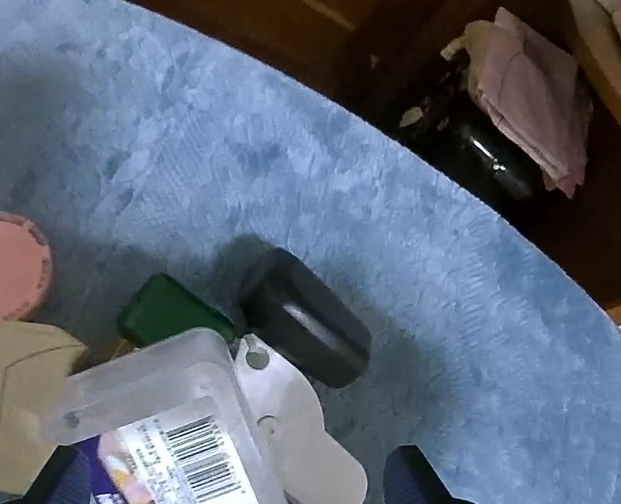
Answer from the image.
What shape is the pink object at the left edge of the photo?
It looks round, like a disc, with part of it cut off by the edge of the photo.
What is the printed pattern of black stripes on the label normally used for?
It is a barcode, which is normally scanned to identify a product, such as at a checkout.
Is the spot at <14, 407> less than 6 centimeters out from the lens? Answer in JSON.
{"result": false}
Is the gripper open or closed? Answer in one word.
Open
